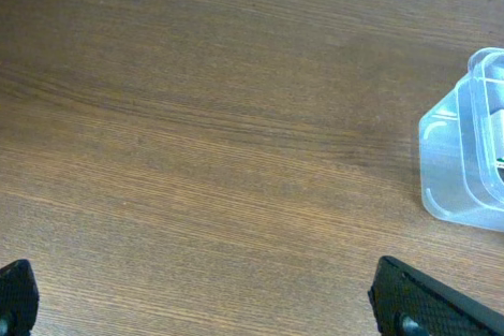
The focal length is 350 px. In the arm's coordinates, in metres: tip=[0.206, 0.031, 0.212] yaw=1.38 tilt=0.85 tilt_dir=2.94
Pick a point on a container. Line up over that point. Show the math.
Container: pixel (477, 194)
Spot straight below the gripper: (203, 290)
Gap right in the image ≈ 0.208 m
Gap up in the image ≈ 0.067 m
Image right, in the arm's axes = (cos(yaw), sin(yaw)) = (cos(1.38), sin(1.38)) = (0.190, 0.982)
Image up, in the arm's axes = (-sin(yaw), cos(yaw)) = (-0.982, 0.190)
Move = gap right * image right + gap up * image up = 0.208 * (0.190, 0.982) + 0.067 * (-0.982, 0.190) = (-0.026, 0.217) m
Goal = tip + move = (0.206, 0.031) + (-0.026, 0.217) = (0.180, 0.248) m
Length of the move = sqrt((-0.026)^2 + 0.217^2) = 0.219 m
Lined up to begin with (within 0.02 m)? 0.219 >= 0.02, so no
